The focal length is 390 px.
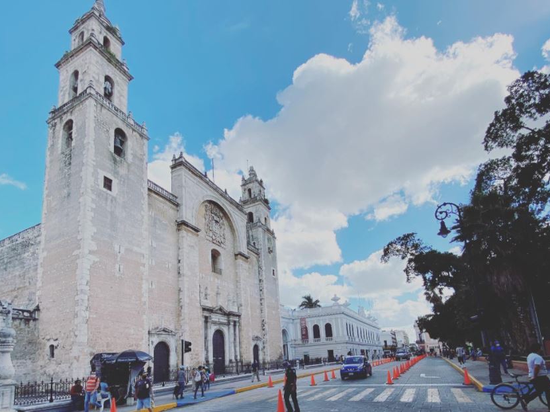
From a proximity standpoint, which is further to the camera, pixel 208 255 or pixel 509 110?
pixel 208 255

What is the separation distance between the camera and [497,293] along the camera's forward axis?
22.3 m

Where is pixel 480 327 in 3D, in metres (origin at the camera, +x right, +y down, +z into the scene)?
(7.41, 4.41, 13.95)

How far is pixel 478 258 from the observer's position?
884 inches

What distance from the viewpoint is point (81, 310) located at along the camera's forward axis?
19.3 meters

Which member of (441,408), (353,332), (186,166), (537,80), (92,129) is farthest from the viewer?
(353,332)

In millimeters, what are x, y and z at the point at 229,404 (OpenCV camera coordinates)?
(-1641, 7226, 13999)

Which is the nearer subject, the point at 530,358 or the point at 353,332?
the point at 530,358

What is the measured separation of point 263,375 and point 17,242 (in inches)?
801

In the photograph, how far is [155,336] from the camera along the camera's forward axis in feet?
81.1

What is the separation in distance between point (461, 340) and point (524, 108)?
49.1 m

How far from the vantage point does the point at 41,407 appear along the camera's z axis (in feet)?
43.4

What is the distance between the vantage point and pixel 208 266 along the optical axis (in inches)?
1301

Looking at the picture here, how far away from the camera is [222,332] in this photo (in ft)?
108

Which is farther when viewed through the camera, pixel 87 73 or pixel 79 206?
pixel 87 73

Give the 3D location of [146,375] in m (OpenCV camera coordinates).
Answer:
(-4.11, 5.42, 12.29)

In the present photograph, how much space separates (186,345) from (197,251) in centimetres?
1095

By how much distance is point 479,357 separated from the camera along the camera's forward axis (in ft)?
117

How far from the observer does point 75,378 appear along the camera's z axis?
18190 millimetres

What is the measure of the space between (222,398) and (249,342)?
20.5m

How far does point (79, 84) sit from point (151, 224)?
10.4m

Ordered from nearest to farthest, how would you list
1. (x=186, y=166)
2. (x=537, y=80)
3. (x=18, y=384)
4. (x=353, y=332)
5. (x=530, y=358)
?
(x=530, y=358) < (x=537, y=80) < (x=18, y=384) < (x=186, y=166) < (x=353, y=332)

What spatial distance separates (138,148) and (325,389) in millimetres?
19713
